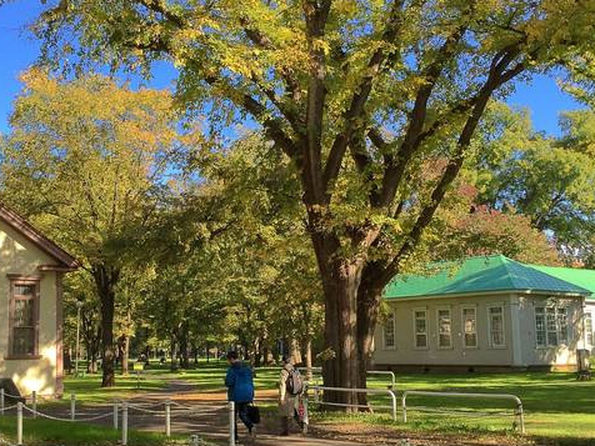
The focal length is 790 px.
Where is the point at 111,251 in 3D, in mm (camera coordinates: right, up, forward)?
(-6049, -936, 25424)

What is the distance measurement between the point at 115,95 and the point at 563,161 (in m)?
42.3

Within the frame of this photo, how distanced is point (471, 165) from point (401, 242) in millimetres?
5614

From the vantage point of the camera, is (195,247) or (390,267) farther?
(195,247)

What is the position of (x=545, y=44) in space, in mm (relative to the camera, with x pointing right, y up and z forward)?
(4799, 3461, 15524)

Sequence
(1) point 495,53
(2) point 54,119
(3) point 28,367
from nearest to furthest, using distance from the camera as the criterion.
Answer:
(1) point 495,53, (3) point 28,367, (2) point 54,119

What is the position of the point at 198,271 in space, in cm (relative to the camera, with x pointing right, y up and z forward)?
(-393, -192, 3094)

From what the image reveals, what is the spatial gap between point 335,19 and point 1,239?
480 inches

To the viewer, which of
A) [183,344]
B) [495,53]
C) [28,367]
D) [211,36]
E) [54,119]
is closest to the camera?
[211,36]

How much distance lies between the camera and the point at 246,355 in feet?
221

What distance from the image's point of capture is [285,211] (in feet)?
70.7

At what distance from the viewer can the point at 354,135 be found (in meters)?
19.9

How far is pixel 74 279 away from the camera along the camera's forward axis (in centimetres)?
4303

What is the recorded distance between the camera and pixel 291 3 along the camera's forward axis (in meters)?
18.7

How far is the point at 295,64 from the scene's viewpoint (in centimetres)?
1605

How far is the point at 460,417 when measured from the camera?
17.8 metres

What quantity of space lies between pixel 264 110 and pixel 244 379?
6061 mm

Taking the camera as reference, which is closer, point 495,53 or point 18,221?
point 495,53

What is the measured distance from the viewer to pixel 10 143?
1195 inches

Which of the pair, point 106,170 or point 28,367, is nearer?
point 28,367

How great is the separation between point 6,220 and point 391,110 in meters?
11.9

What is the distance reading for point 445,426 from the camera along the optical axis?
52.7ft

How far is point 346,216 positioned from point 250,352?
4849cm
